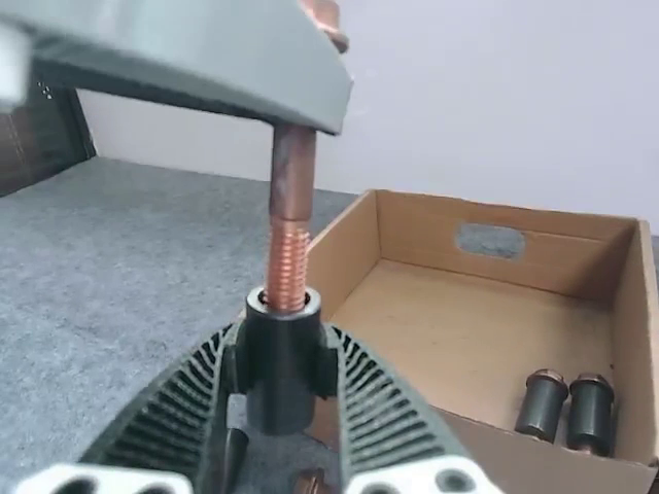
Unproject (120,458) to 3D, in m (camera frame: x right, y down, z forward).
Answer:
(-0.036, 0.035, 0.078)

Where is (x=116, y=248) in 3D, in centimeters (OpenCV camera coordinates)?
(-22.5, 0.1, 47.7)

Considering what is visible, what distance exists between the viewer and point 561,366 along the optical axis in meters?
0.269

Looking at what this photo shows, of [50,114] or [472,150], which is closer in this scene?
[472,150]

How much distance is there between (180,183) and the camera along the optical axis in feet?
2.082

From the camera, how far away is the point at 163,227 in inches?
20.20

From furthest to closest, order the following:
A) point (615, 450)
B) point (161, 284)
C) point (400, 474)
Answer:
point (161, 284) > point (615, 450) > point (400, 474)

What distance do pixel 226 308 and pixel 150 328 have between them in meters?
0.058

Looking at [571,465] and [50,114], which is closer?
[571,465]

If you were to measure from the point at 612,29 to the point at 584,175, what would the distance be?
114mm

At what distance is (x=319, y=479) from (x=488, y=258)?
0.643 feet

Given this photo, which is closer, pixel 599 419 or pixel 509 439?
pixel 509 439

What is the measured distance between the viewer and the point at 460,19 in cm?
39.2

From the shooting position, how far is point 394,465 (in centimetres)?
7.9

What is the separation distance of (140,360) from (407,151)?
309mm

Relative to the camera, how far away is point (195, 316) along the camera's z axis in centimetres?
36.8

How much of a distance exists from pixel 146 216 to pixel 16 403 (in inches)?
11.13

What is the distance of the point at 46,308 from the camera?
39.0 centimetres

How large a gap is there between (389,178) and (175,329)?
0.265 m

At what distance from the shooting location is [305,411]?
12.1 cm

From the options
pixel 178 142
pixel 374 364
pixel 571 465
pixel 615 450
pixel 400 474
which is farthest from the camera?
pixel 178 142

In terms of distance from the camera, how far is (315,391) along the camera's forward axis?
12.2 centimetres

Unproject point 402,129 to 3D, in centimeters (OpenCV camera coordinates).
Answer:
(6.5, -11.8, 46.3)
